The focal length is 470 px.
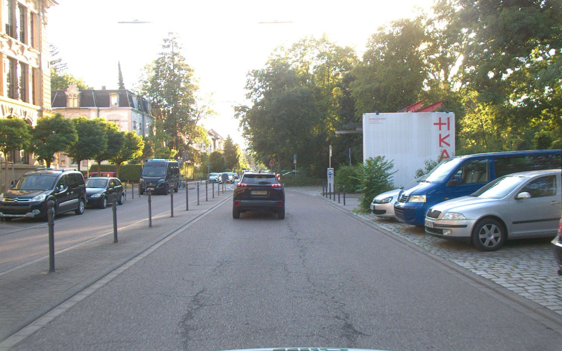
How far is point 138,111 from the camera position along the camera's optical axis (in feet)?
234

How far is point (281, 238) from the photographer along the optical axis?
11124 millimetres

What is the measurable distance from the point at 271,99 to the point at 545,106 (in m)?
27.1

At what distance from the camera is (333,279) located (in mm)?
6858

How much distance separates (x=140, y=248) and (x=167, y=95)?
234 feet

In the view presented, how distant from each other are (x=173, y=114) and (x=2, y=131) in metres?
51.8

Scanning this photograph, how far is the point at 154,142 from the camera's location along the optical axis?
7127cm

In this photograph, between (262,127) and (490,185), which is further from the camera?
(262,127)

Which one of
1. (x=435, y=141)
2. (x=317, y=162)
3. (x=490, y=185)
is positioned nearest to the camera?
(x=490, y=185)

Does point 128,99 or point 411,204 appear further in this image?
point 128,99

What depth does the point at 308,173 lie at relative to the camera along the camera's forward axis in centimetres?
5072

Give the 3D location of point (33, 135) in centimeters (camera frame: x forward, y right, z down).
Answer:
(3273, -1747, -247)

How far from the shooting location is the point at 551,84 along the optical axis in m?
12.9

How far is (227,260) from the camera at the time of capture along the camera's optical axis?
8.31 m

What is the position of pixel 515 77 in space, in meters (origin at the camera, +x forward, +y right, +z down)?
(23.81, 11.60, -4.57)

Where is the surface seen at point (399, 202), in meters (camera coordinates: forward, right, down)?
(12.53, 3.03, 0.75)

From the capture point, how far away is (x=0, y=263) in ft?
27.8

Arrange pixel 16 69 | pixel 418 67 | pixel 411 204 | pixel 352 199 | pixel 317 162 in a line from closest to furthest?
pixel 411 204 → pixel 352 199 → pixel 418 67 → pixel 16 69 → pixel 317 162

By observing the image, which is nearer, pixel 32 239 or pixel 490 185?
pixel 490 185

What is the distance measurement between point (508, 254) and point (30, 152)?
32.9 m

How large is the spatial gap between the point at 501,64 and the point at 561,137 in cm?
3327

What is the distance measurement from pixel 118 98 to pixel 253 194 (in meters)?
59.3

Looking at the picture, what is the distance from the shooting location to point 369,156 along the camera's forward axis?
2069 centimetres
